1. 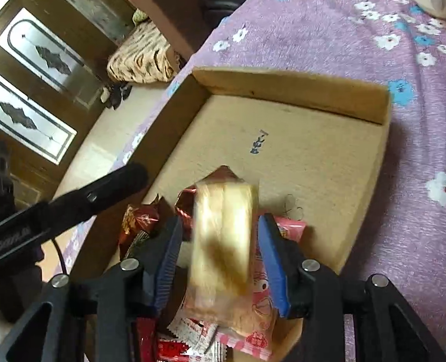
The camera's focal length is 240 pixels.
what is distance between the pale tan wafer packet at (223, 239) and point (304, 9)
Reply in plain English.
~29 cm
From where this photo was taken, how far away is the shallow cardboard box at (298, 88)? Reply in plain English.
It's roughly 17 cm from the lens.
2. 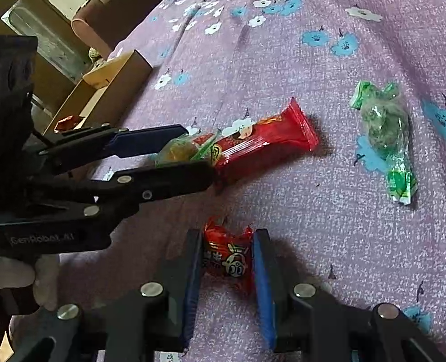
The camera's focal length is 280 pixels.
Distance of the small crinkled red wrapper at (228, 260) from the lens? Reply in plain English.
That's 11 cm.
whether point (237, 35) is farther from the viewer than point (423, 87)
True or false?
true
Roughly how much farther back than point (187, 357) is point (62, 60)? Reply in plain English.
About 254 cm further away.
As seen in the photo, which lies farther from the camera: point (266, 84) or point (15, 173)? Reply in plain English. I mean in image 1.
I think point (15, 173).
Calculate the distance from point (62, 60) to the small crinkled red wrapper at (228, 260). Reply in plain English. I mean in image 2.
Looks like 350 cm.
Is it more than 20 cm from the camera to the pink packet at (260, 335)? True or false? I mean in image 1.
false
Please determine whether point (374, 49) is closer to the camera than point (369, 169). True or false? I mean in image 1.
false
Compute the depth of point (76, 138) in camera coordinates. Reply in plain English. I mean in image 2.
Estimated at 19 cm.
